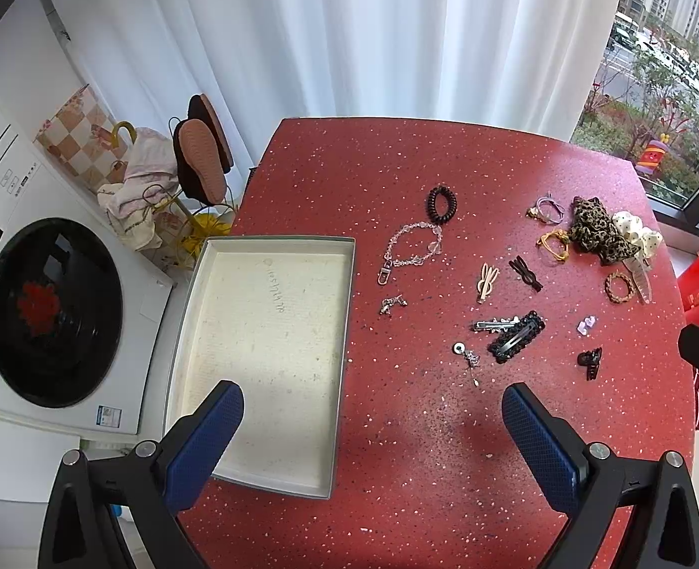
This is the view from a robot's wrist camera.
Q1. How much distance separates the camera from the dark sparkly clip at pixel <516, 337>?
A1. Close to 31.6cm.

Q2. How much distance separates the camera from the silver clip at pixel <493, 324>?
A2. Close to 32.6cm.

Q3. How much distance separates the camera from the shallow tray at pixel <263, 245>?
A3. Close to 39.4cm.

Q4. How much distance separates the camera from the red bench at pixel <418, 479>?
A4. Close to 27.2cm.

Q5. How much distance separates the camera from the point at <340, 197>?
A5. Close to 43.9cm.

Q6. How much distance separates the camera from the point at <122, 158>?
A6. Close to 67.4cm.

